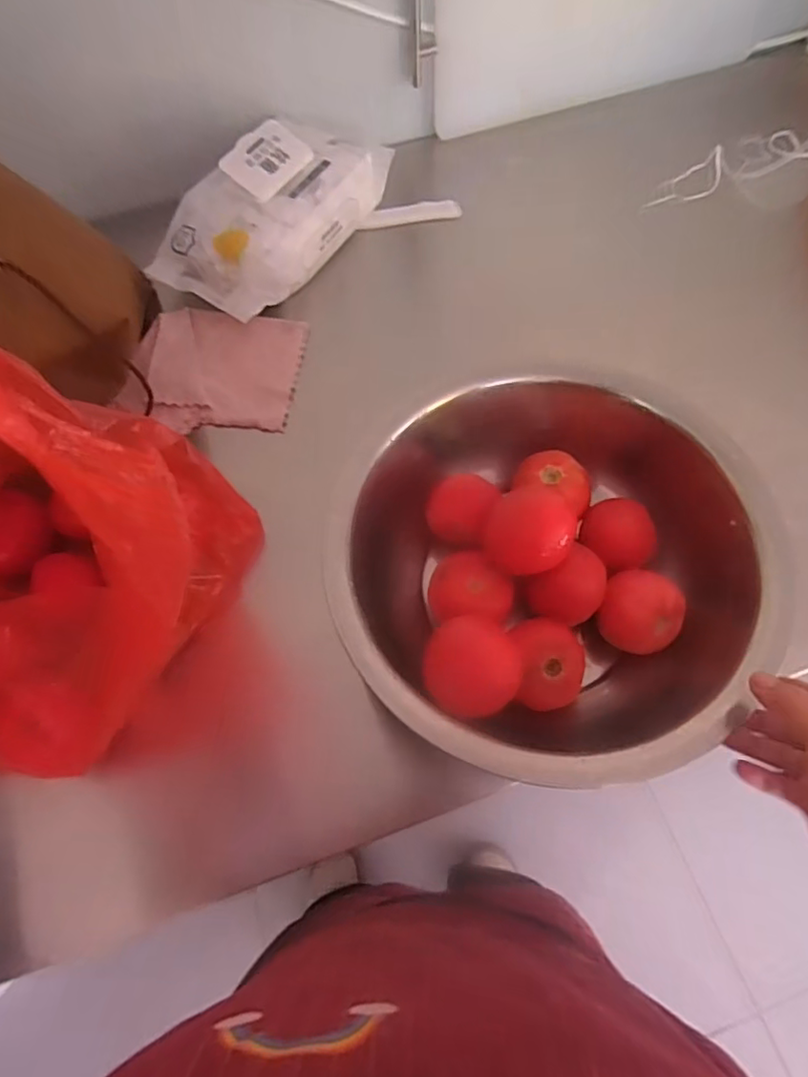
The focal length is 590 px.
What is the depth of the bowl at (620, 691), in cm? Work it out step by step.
Endpoints: (324, 582), (789, 582)
True size ≈ 38.9 cm
Apparent size = 789 - 324 = 465 px
Distance from the camera = focal length * true size / apparent size = 590 * 38.9 / 465 = 49.4 cm
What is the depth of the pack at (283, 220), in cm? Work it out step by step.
Endpoints: (389, 148), (232, 318)
True size ≈ 25.8 cm
Apparent size = sqrt((389 - 232)^2 + (318 - 148)^2) = 231 px
Distance from the camera = focal length * true size / apparent size = 590 * 25.8 / 231 = 65.9 cm
